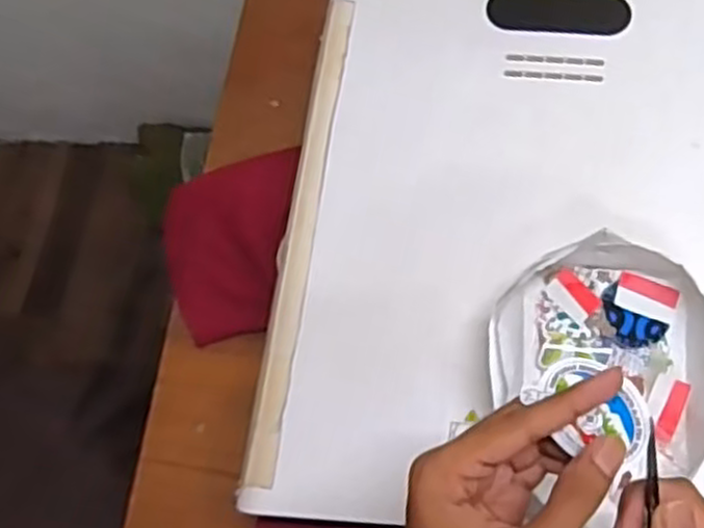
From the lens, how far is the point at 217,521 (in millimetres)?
780

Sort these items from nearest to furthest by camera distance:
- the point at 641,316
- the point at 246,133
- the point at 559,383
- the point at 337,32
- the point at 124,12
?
the point at 559,383
the point at 641,316
the point at 337,32
the point at 246,133
the point at 124,12

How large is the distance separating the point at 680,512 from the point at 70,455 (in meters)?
0.872

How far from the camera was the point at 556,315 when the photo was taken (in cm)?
55.3

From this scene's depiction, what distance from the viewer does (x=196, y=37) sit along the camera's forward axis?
186.2cm

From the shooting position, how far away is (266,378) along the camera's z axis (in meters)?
0.622

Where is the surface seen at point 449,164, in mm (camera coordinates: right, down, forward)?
(81, -80, 628)

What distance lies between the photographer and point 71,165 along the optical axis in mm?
1921

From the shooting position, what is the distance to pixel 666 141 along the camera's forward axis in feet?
1.918

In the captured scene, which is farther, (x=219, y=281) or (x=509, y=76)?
(x=219, y=281)

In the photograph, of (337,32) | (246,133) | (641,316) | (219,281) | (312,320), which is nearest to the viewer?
(641,316)

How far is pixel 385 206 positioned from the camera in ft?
2.070

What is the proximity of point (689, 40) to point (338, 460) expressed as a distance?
433 millimetres

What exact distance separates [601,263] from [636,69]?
178 mm

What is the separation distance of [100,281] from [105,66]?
1.496 feet

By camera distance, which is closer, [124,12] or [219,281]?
[219,281]

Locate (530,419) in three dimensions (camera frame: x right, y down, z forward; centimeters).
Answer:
(7.8, 6.8, 33.4)

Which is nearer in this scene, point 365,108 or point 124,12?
point 365,108

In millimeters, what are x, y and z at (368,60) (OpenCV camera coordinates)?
(18, -170, 671)

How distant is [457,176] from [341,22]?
17.8 cm

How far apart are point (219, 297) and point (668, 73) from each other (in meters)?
0.469

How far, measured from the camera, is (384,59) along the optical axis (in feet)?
2.184

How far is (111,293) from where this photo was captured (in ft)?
5.846
